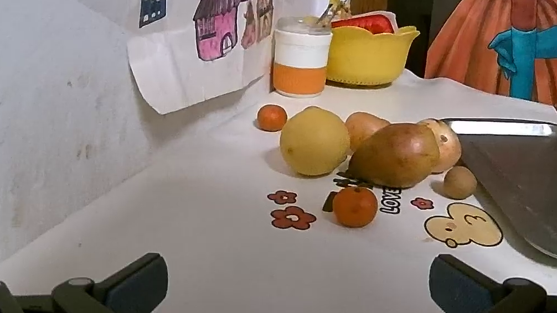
Operator: To switch this shot from landscape to portrait, suppose you rotate it a quarter turn to the right, clockwise. Would the yellow round fruit at pixel (x=314, y=140) then sit below or above the small brown kiwi at pixel (x=459, y=184)?
Robot: above
Operator: If a laser pointer held at the yellow round fruit at pixel (x=314, y=140) put its dot on the small brown kiwi at pixel (x=459, y=184), in which direction across the image was it shining, right or left?
Robot: right
Operator: If the image were cropped to keep only x < width / 2, would the brown pear at pixel (x=400, y=155) be cut out?
Robot: yes
